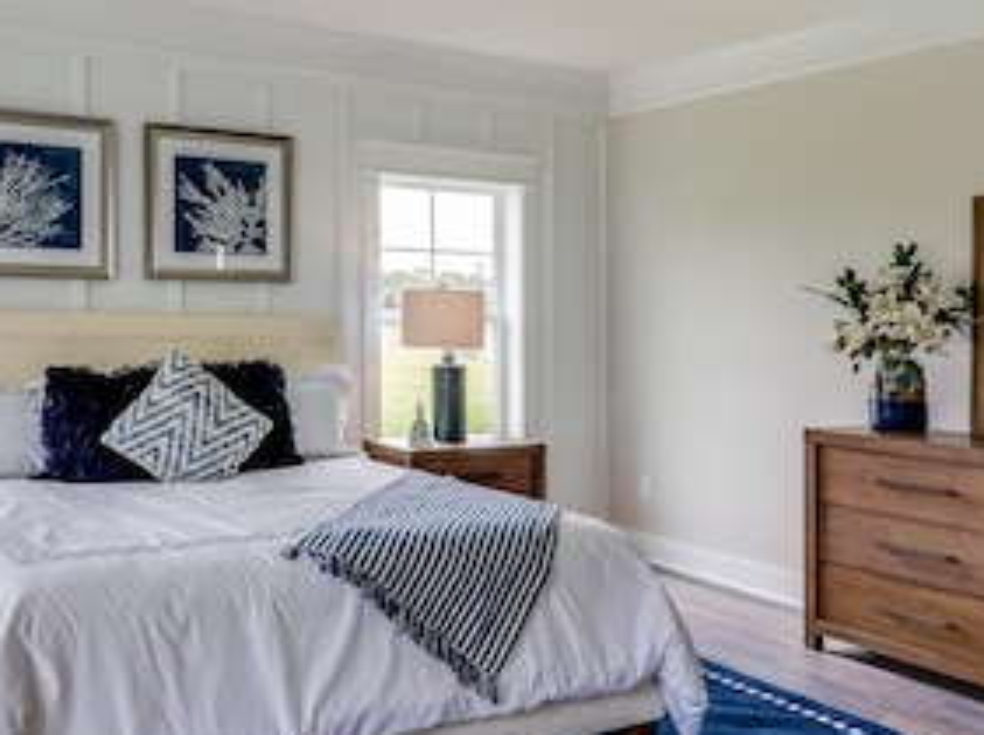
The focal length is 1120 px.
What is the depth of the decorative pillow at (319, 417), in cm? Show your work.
Endpoints: (319, 368), (319, 457)
Real size ~ 36.1 cm
Size in pixels = 457 - 368 = 89 px
Distance = focal length * real size / size in pixels = 1120 * 36.1 / 89 = 454.3 cm
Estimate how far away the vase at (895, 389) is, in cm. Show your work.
Endpoints: (898, 356), (898, 432)
Real size ~ 29.0 cm
Size in pixels = 432 - 356 = 76 px
Distance = focal length * real size / size in pixels = 1120 * 29.0 / 76 = 427.4 cm
